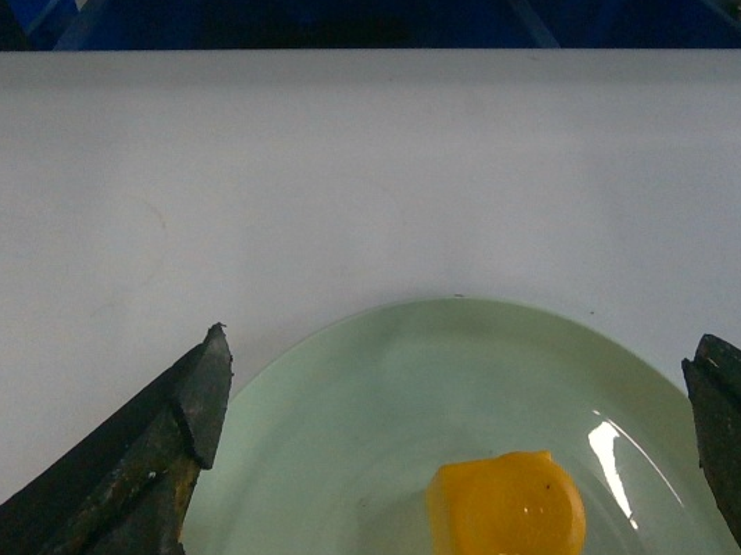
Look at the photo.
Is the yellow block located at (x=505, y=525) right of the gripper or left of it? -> Right, no doubt.
